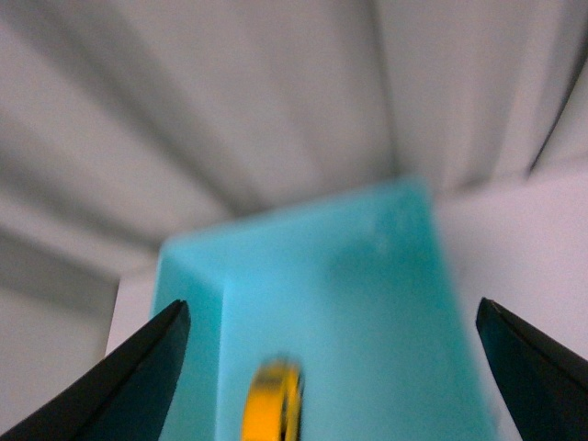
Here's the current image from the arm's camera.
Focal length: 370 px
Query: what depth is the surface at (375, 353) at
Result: ~0.334 m
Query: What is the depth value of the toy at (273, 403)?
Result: ~0.283 m
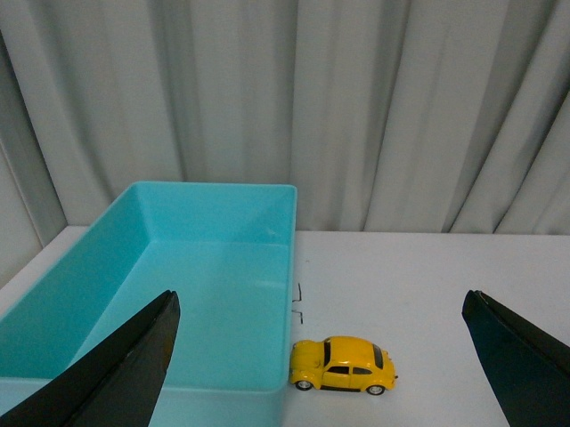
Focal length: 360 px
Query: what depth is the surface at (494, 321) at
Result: ~0.087 m
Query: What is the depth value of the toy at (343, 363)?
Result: ~0.335 m
